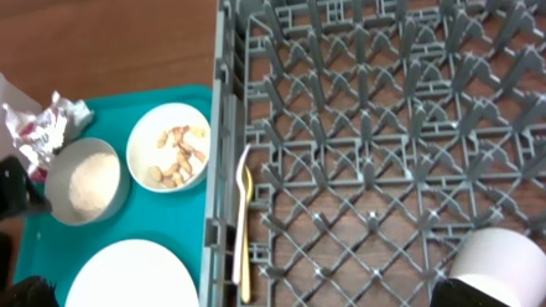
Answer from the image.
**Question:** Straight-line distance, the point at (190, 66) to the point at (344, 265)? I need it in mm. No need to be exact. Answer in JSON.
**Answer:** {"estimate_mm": 362}

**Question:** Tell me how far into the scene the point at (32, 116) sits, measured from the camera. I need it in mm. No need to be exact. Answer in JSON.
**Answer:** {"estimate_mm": 569}

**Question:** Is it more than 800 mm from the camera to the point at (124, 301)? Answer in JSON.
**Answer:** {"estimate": false}

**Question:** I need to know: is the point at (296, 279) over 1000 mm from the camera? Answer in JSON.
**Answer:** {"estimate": false}

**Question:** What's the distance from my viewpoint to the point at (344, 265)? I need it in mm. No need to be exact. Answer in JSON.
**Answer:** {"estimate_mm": 456}

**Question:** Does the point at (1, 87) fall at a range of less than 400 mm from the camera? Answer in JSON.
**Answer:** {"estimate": false}

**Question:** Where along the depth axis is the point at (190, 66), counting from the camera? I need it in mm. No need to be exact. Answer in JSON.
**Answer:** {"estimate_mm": 604}

